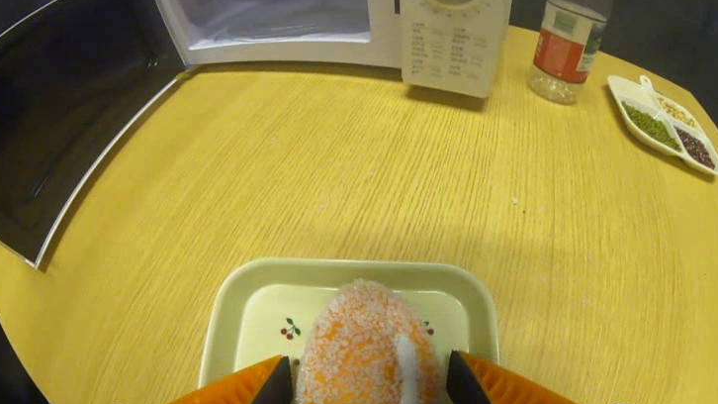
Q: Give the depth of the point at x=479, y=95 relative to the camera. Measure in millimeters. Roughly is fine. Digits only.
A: 243
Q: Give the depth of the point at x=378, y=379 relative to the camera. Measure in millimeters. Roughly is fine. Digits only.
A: 101
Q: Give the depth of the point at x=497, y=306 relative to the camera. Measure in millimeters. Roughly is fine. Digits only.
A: 150
